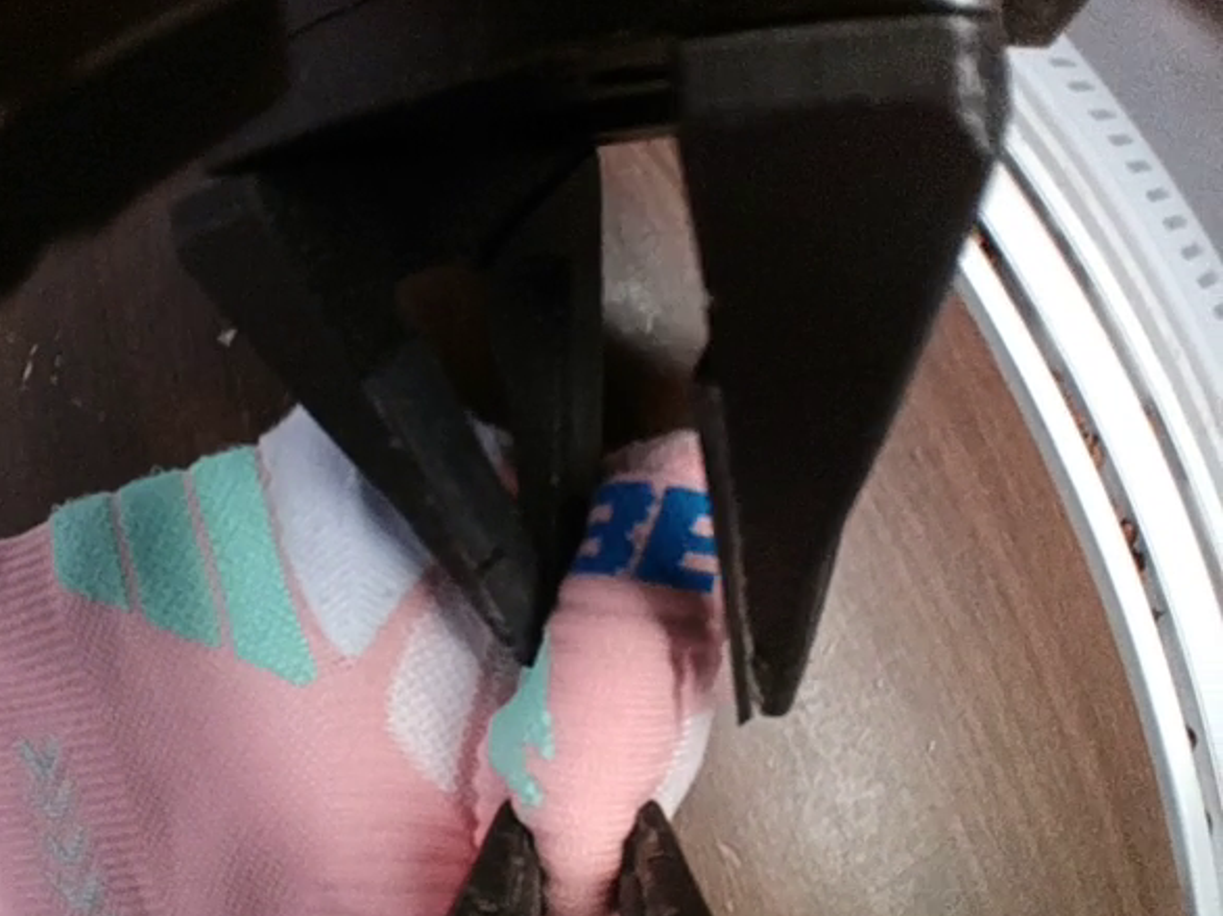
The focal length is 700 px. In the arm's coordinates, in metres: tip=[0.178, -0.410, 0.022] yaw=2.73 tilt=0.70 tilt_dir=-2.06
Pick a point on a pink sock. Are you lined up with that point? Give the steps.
Pink sock: at (190, 708)
Spot straight below the gripper: (581, 831)
Offset right in the image: about -0.065 m
Offset up in the image: about 0.014 m
Image right, in the arm's axes = (cos(yaw), sin(yaw)) = (cos(2.73), sin(2.73)) = (-0.916, 0.400)
Image up, in the arm's axes = (-sin(yaw), cos(yaw)) = (-0.400, -0.916)
Move = offset right * image right + offset up * image up = -0.065 * (-0.916, 0.400) + 0.014 * (-0.400, -0.916) = (0.054, -0.039) m
New position = tip + move = (0.178, -0.410) + (0.054, -0.039) = (0.232, -0.449) m
Distance to move = sqrt(0.054^2 + (-0.039)^2) = 0.067 m
Lined up (within 0.02 m)? 0.067 >= 0.02, so no
